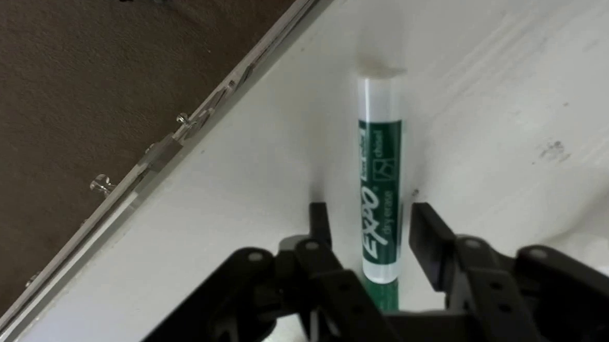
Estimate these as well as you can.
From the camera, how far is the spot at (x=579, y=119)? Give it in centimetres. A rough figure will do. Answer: Around 16 cm.
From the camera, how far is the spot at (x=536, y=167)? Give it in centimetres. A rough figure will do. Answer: Around 17 cm.
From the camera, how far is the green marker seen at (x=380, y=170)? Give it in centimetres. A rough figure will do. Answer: Around 15 cm.
